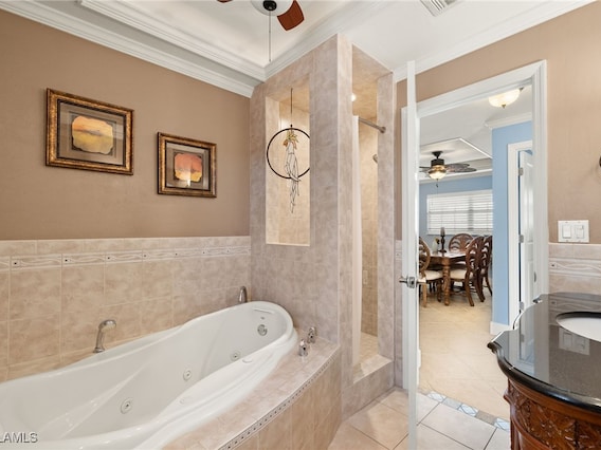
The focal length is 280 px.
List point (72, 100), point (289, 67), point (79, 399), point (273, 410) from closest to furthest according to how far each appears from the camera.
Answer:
point (273, 410), point (79, 399), point (72, 100), point (289, 67)

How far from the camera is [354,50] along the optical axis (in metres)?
1.97

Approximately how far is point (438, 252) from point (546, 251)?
3.40 metres

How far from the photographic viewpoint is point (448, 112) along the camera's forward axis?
305 centimetres

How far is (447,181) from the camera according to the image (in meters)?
6.83

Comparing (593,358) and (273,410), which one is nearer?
(593,358)

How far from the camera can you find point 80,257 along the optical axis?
1695 millimetres

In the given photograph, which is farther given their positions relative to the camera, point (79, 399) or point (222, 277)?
point (222, 277)

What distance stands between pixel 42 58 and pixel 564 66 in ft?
9.72

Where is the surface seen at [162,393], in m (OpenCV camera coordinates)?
(-0.81, 0.99, 1.63)

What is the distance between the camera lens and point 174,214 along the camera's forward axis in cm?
212

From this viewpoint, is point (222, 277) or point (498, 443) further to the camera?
point (222, 277)

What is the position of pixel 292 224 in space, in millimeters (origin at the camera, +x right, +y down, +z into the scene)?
(-81, -5, 2819)

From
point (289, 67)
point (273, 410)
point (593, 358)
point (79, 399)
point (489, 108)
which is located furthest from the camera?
point (489, 108)

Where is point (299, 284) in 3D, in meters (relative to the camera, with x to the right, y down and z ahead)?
(0.00, 0.45, 2.05)

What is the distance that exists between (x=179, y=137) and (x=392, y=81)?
1748mm

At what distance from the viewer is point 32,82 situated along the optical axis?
158 centimetres

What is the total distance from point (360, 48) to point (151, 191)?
182cm

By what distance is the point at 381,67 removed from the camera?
2161mm

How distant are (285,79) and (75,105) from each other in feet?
4.72

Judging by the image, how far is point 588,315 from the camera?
1.07 m

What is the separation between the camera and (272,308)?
208cm

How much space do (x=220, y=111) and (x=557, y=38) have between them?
2300mm
